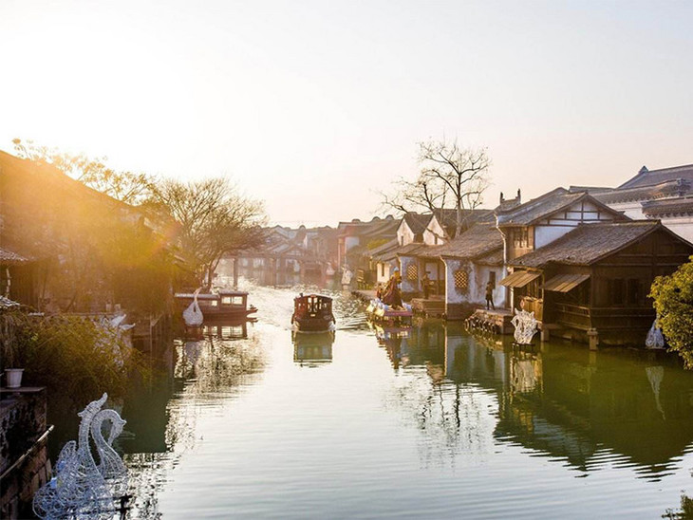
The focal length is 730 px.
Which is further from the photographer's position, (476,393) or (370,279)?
(370,279)

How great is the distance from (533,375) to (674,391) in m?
4.62

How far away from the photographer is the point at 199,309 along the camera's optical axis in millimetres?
38188

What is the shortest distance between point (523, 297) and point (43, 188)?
70.0 feet

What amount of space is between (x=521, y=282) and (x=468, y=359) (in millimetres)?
5635

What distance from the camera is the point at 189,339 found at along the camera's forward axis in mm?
34281

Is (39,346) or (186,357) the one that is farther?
(186,357)

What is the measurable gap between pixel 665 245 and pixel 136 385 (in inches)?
814

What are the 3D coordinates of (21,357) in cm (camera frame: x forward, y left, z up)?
(1391, 619, -185)

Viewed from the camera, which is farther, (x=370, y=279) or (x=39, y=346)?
(x=370, y=279)

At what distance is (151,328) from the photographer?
28.4 metres

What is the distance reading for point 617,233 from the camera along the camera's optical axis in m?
30.1

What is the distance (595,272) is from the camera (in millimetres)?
28531

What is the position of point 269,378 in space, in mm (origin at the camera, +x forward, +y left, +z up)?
(24766, 2622, -4006)

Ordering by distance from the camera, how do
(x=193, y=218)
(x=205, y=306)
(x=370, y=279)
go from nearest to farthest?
(x=205, y=306), (x=193, y=218), (x=370, y=279)

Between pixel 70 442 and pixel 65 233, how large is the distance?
13694 millimetres

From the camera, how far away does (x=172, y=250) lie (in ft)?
115

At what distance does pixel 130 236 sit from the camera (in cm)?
2681

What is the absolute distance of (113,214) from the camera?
26.3 metres

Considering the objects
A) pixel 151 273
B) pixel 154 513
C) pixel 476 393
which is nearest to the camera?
pixel 154 513

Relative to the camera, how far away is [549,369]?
2612 cm

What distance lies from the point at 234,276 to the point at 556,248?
161 feet

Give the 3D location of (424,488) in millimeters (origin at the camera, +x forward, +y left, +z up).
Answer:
(13781, -1477, -4306)
